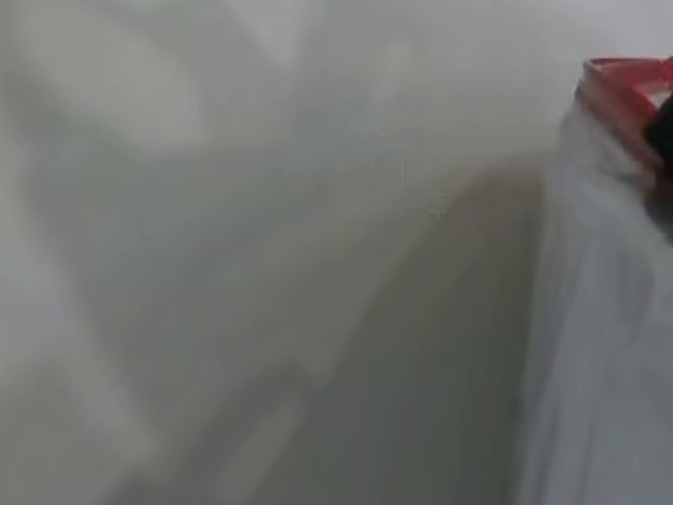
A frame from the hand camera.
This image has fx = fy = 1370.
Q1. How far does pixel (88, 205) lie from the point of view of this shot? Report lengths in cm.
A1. That's 27.1 cm.

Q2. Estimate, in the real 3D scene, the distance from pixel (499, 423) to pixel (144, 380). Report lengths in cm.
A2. They're about 9.5 cm apart.

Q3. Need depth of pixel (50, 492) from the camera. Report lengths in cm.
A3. I'd estimate 23.7 cm.

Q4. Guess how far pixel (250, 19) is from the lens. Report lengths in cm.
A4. Pixel (250, 19) sits about 32.7 cm away.

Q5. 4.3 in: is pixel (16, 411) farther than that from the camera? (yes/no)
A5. Yes.

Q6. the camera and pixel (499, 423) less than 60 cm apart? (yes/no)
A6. Yes.

